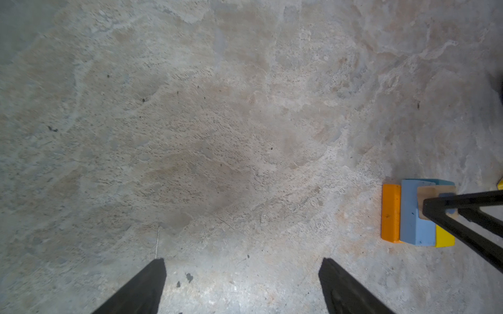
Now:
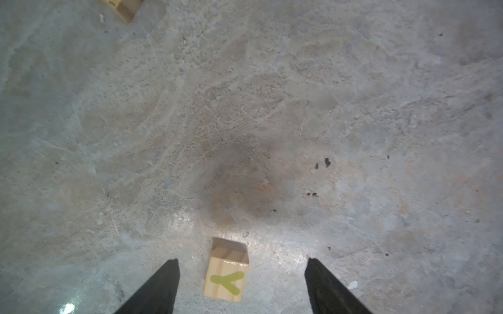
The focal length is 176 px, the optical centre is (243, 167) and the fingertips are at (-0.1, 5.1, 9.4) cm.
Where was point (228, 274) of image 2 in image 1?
out of view
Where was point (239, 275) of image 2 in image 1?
out of view
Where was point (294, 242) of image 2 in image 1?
out of view
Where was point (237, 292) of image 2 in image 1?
out of view
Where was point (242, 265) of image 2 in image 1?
out of view
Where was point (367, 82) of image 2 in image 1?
[217, 195]
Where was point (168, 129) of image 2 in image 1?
out of view
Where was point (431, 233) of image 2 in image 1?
[299, 312]
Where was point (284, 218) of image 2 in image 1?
out of view
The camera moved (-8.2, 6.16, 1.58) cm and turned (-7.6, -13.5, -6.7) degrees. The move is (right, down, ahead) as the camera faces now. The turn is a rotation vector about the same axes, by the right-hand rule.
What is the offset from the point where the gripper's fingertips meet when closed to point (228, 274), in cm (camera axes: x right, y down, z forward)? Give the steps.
Same point in image 1: out of view, so can't triangulate
Depth by eye ≈ 13.0 cm
Right of the camera ≈ -1.0 cm
Down from the camera ≈ 7.4 cm
Offset = (right, down, depth) - fingertips = (-1.0, 7.4, 13.0) - (-0.1, 5.1, 9.4) = (-0.9, 2.3, 3.6) cm
Between the fingers? no
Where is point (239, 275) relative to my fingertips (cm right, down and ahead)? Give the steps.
Same point in image 1: out of view, so can't triangulate
Depth by eye ≈ 13.1 cm
Right of the camera ≈ -0.3 cm
Down from the camera ≈ 7.5 cm
Offset = (right, down, depth) - fingertips = (-0.3, 7.5, 13.1) - (-0.1, 5.1, 9.4) = (-0.2, 2.4, 3.7) cm
Between the fingers? no
